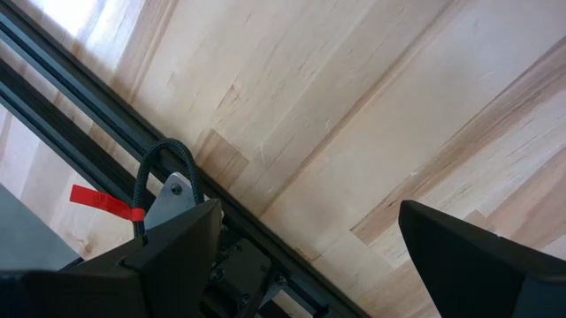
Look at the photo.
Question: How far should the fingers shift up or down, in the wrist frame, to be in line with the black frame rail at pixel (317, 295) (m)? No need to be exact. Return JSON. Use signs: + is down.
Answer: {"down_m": 0.11}

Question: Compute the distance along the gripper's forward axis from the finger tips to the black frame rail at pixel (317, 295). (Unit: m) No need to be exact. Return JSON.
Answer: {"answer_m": 0.07}

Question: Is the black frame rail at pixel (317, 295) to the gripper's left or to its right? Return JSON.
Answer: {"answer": "right"}

